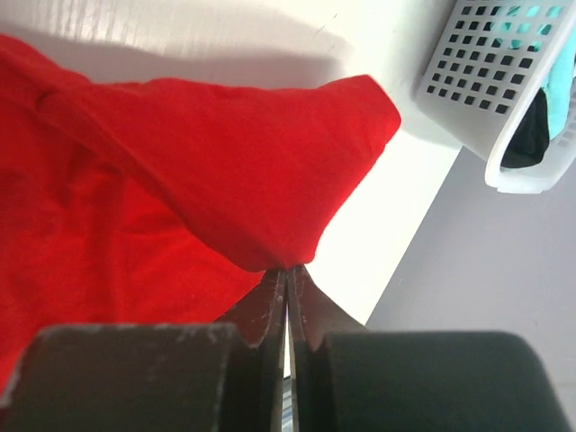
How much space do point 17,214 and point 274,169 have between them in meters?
0.123

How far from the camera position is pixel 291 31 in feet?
0.701

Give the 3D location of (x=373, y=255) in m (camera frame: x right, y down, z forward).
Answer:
(0.108, 0.044, 0.447)

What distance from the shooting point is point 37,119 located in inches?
5.88

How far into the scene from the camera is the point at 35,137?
0.501 feet

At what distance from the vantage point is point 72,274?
19.9 centimetres

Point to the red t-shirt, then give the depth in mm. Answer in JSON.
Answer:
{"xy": [179, 162], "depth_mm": 153}

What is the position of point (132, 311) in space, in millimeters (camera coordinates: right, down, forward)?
(-106, 62, 237)

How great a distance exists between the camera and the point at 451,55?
0.939 feet

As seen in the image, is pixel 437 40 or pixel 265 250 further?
pixel 437 40

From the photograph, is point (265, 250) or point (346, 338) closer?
point (346, 338)

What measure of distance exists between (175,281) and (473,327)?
1.418 ft

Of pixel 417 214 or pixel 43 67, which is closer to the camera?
pixel 43 67

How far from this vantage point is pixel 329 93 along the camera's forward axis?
0.202m

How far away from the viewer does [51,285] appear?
193 millimetres

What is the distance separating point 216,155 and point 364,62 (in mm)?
167

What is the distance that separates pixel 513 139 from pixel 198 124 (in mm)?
223

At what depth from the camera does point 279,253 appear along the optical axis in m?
0.142
